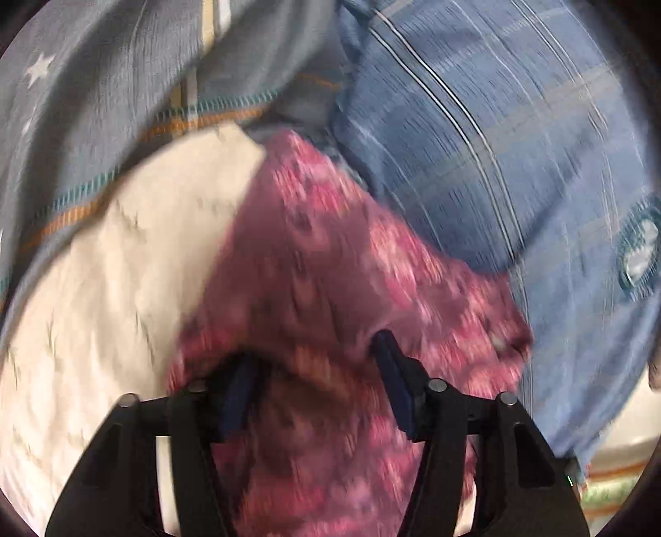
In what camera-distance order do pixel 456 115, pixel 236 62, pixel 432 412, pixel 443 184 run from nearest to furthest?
pixel 432 412, pixel 236 62, pixel 456 115, pixel 443 184

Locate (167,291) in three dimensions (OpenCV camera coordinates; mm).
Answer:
(-68, 11, 101)

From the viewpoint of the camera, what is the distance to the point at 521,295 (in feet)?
0.69

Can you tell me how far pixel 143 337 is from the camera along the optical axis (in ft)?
0.30

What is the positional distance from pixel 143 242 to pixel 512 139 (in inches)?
10.60

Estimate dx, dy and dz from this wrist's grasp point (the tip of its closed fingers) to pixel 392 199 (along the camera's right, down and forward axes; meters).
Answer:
(0.071, -0.100, 0.099)

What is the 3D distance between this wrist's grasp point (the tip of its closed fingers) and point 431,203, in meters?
0.16

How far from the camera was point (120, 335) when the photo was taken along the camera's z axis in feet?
0.28

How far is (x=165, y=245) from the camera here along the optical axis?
10.3 centimetres

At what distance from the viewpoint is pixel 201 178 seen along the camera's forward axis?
0.12 m

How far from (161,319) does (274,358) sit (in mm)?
55

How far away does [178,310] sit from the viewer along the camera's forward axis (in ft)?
0.34

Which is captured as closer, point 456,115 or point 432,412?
point 432,412

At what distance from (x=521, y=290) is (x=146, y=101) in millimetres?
343

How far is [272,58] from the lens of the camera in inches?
4.75

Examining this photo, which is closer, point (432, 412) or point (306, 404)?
point (432, 412)

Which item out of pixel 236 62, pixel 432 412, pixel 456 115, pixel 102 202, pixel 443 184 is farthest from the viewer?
pixel 443 184

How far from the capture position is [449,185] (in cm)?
19.5

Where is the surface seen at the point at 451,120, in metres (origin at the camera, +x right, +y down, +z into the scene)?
(0.111, -0.122, 0.164)

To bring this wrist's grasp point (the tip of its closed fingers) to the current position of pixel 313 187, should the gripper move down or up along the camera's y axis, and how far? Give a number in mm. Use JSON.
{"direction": "up", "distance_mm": 81}

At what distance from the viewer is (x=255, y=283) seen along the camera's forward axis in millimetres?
117

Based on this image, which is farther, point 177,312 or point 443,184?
point 443,184

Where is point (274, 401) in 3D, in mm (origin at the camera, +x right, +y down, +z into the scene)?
(-20, 60, 103)

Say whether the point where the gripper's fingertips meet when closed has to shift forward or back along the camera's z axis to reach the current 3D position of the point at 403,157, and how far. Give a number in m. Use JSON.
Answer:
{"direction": "forward", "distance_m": 0.071}

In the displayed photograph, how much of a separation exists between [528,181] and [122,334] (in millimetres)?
303

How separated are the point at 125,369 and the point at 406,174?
245 millimetres

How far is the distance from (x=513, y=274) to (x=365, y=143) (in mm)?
197
